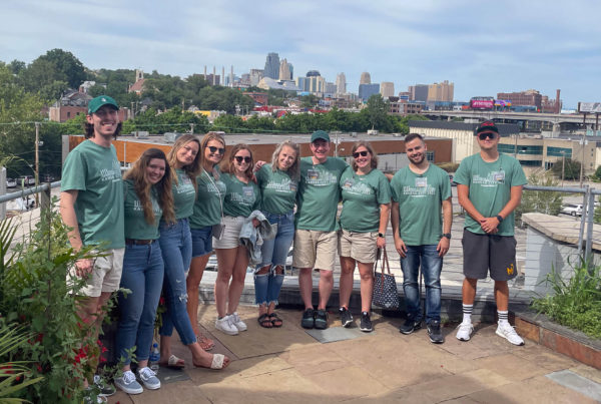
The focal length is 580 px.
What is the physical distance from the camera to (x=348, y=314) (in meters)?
5.02

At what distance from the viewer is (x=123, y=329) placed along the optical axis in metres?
3.62

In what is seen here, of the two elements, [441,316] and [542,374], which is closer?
[542,374]

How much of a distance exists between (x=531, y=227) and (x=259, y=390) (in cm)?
314

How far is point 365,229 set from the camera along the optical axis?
4.86 meters

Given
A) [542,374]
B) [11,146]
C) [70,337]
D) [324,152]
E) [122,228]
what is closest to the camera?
[70,337]

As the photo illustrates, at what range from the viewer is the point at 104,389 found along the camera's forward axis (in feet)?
11.3

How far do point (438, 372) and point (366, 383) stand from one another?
1.94 ft

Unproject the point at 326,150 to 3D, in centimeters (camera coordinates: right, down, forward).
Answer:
(22, -44, 498)

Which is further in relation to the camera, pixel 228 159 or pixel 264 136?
pixel 264 136

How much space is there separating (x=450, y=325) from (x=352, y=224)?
1.30m

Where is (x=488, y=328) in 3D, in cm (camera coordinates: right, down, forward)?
(163, 110, 502)

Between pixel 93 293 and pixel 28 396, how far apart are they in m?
0.87

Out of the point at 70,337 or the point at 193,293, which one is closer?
the point at 70,337

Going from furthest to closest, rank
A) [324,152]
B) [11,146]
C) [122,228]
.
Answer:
[11,146], [324,152], [122,228]

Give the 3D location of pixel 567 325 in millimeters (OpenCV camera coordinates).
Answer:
(2094, 966, 4535)

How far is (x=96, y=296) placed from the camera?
3303mm

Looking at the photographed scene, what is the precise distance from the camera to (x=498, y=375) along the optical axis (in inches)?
160

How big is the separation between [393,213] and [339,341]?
3.83ft

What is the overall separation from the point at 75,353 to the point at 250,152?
2257 mm

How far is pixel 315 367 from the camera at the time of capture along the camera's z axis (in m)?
4.11

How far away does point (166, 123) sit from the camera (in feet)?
244

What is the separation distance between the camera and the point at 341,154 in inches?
2041
